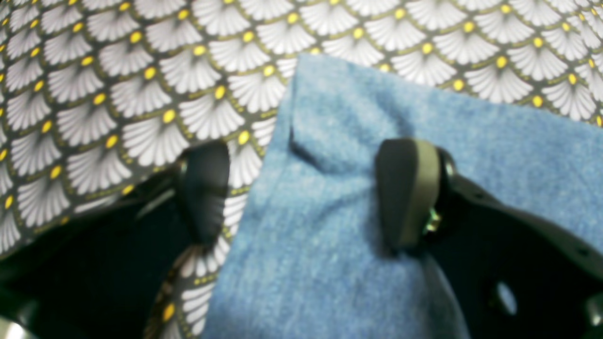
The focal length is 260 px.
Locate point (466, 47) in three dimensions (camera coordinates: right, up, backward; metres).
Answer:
(0.088, 0.069, -0.139)

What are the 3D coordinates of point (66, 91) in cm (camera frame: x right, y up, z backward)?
(-12.4, 4.2, -13.1)

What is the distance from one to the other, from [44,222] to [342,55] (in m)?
0.163

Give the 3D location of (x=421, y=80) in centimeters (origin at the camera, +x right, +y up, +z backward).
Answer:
(6.0, 4.8, -13.4)

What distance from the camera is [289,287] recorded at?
0.106 meters

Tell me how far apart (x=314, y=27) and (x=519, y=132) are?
12.0 centimetres

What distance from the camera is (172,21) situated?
0.470ft

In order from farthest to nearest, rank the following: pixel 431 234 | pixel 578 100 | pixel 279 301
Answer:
pixel 578 100 > pixel 279 301 > pixel 431 234

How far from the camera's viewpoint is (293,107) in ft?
0.421

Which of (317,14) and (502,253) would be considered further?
(317,14)

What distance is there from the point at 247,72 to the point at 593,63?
0.618ft

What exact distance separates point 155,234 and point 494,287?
9.1cm

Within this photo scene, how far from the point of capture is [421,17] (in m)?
0.146

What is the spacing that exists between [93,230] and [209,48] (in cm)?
11.5

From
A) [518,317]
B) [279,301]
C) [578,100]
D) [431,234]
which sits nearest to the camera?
[518,317]

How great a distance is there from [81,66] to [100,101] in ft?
0.088

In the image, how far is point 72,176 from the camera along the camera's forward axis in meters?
0.118

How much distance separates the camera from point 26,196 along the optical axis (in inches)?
4.54

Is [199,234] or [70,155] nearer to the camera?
[199,234]

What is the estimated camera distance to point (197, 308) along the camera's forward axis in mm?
105

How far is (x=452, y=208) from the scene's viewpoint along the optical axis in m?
0.074

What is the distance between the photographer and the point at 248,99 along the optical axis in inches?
5.08

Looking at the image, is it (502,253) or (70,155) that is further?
(70,155)
